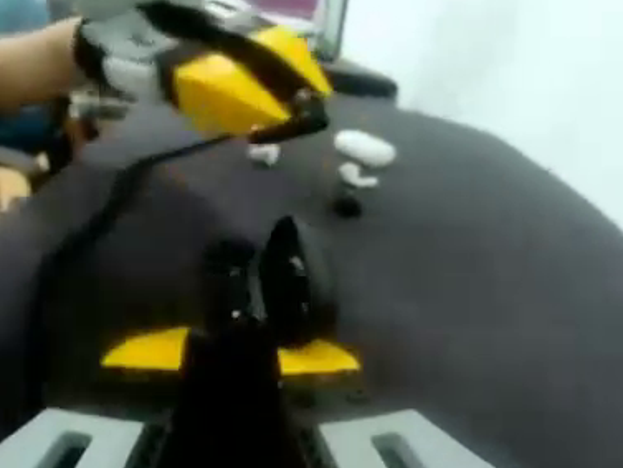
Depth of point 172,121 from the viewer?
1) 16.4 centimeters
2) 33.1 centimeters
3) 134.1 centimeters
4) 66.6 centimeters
2) 33.1 centimeters
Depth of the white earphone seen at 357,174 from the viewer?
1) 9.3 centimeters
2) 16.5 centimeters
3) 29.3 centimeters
3) 29.3 centimeters
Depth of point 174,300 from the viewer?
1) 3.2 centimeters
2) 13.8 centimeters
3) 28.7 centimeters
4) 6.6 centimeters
2) 13.8 centimeters
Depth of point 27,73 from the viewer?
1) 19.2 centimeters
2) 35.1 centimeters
1) 19.2 centimeters
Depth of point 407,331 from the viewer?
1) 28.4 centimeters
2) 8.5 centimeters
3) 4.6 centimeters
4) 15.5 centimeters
4) 15.5 centimeters
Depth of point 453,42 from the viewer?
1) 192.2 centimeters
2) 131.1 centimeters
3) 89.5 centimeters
3) 89.5 centimeters
